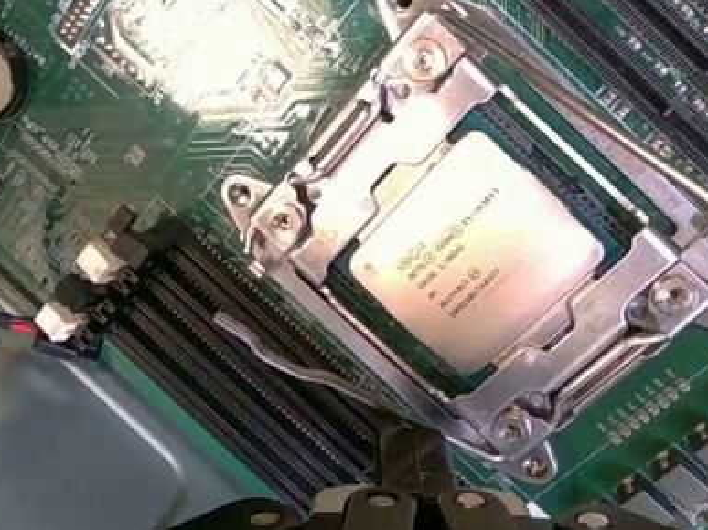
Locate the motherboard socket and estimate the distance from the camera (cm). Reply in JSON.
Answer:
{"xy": [319, 214], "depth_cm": 15.7}

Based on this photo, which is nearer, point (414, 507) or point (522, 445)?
point (414, 507)

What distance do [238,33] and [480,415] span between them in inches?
3.94

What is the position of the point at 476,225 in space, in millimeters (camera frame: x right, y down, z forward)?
(25, -8, 149)

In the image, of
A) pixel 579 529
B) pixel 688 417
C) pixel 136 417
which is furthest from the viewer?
pixel 136 417

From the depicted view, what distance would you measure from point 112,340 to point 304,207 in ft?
0.209

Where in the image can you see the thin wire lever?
[288, 368]

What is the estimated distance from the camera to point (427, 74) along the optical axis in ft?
0.471

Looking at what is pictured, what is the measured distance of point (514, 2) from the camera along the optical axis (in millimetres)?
141

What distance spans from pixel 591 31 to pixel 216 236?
94 millimetres

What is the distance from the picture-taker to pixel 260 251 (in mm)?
169

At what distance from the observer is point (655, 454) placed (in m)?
0.162

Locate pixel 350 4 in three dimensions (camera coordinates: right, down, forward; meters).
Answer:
(-0.001, -0.054, 0.149)

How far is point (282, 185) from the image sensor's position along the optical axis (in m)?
0.159

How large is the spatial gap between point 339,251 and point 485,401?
0.047m

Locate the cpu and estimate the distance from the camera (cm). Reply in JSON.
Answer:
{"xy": [478, 245], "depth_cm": 15.0}

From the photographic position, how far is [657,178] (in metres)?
0.143

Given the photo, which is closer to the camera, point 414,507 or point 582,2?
point 414,507

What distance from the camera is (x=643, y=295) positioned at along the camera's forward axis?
0.146 metres

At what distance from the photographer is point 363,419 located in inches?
6.84
